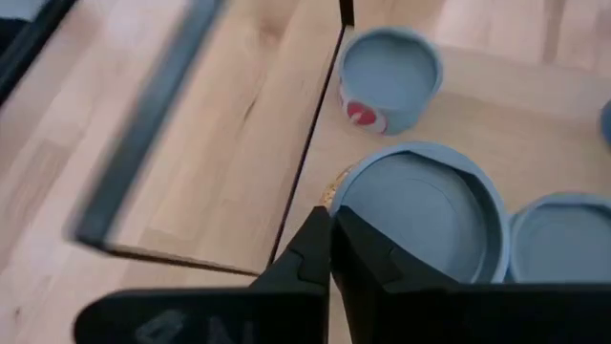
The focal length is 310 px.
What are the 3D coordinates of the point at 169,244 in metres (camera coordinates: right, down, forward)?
(-0.104, 0.055, 0.234)

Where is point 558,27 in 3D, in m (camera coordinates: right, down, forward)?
(0.236, -0.135, 0.283)

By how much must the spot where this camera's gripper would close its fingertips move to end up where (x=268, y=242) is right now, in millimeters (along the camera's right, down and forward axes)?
(-38, 35, 122)

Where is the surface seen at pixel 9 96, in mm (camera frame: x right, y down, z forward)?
(-283, -72, 290)

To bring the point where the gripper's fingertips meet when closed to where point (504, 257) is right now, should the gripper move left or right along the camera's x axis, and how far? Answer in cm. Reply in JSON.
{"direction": "right", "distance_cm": 5.5}

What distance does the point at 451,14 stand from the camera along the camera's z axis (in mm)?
292

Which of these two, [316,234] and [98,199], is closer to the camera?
[316,234]

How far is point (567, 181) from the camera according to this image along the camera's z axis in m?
0.195

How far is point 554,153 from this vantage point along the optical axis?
203 mm

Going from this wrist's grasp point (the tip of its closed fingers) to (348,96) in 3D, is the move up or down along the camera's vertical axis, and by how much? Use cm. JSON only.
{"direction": "up", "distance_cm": 6.7}

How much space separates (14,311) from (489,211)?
1.031 ft

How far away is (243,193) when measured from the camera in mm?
245

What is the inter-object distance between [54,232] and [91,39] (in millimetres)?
193

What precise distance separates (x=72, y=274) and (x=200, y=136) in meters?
0.144

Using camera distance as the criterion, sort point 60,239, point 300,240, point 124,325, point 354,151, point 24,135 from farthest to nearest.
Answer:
point 24,135 > point 60,239 > point 354,151 > point 300,240 > point 124,325

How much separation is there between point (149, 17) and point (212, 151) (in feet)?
0.559

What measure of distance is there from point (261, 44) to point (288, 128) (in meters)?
0.095

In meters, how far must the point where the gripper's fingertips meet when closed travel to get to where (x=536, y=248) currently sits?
0.094

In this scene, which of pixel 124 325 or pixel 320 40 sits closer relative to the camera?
pixel 124 325

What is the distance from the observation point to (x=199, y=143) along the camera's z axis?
26.1 centimetres

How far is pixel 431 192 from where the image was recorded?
106mm

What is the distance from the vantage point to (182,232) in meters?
0.237

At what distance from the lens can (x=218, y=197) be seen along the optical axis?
0.803ft

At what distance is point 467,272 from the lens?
0.104 metres

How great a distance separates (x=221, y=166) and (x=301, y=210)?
0.308 feet

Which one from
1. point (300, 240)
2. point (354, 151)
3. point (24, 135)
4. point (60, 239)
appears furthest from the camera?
point (24, 135)

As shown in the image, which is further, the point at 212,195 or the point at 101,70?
the point at 101,70
